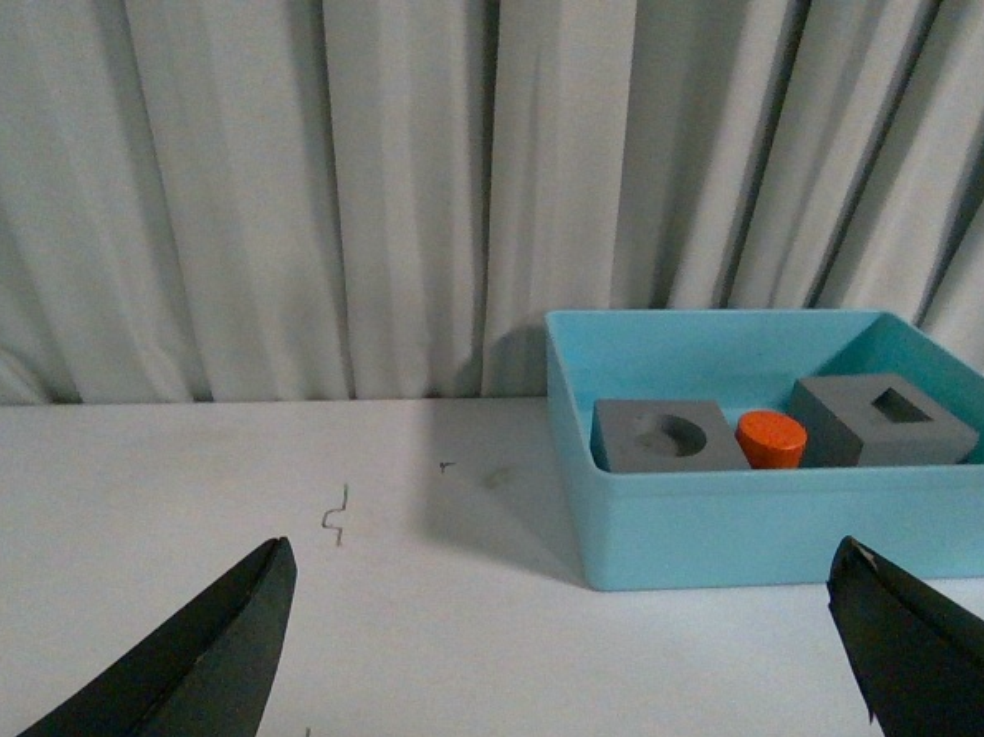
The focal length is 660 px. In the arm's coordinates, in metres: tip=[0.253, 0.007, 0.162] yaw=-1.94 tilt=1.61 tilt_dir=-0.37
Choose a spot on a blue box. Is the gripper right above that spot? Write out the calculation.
Blue box: pixel (690, 527)
Going straight down, the gripper lands: below the image
Gap right in the image ~ 0.119 m
Gap up in the image ~ 0.237 m
Image right, in the arm's axes = (cos(yaw), sin(yaw)) = (cos(-1.94), sin(-1.94)) = (-0.361, -0.933)
Image up, in the arm's axes = (-sin(yaw), cos(yaw)) = (0.933, -0.361)
Move = gap right * image right + gap up * image up = 0.119 * (-0.361, -0.933) + 0.237 * (0.933, -0.361) = (0.178, -0.197) m
Target = tip + move = (0.253, 0.007) + (0.178, -0.197) = (0.431, -0.190) m
Length of the move = sqrt(0.178**2 + (-0.197)**2) = 0.266 m
Lined up (within 0.02 m)? 0.266 >= 0.02, so no
